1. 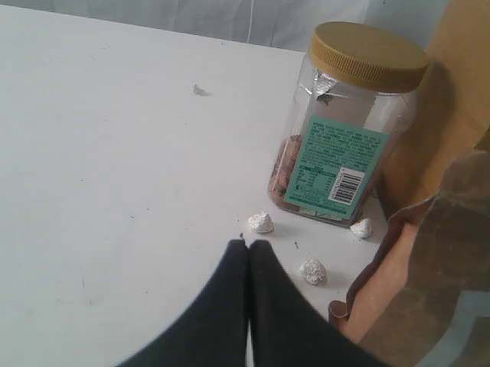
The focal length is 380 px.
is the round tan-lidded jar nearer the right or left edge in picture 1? right
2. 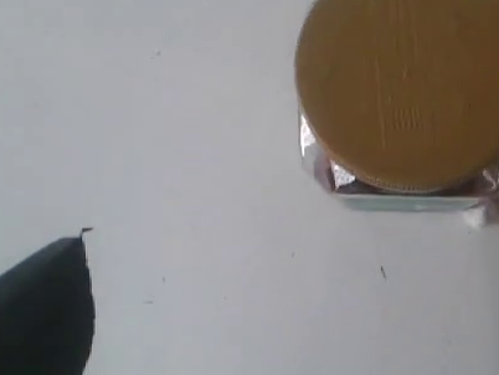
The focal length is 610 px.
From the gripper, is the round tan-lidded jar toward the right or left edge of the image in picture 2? right
